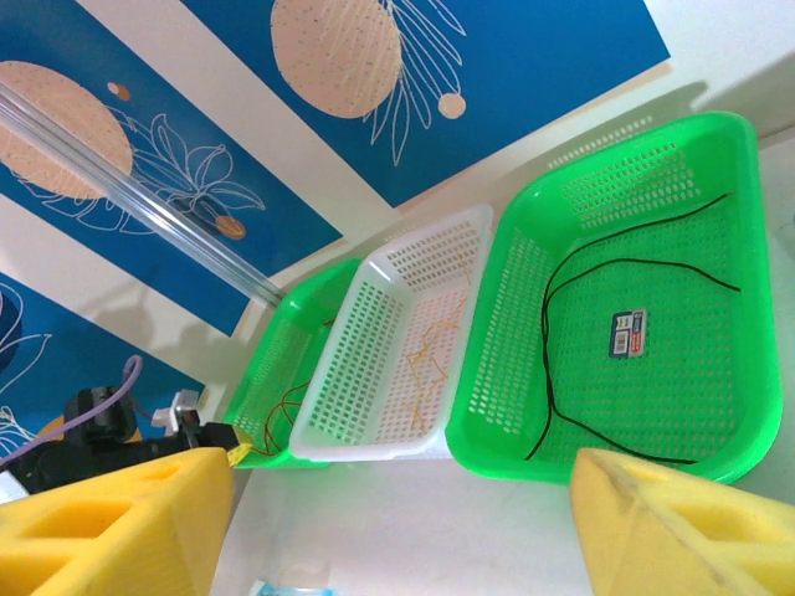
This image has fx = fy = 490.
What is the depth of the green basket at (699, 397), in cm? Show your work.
Actual size ≈ 26.3 cm
Edges: (479, 299), (769, 297)
Size in pixels = √((769 − 479)² + (299 − 297)²) = 290 px
Distance from the camera = focal length × actual size / size in pixels = 490 × 26.3 / 290 = 44.4 cm
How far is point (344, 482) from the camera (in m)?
0.672
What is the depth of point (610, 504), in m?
0.080
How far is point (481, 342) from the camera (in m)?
0.510
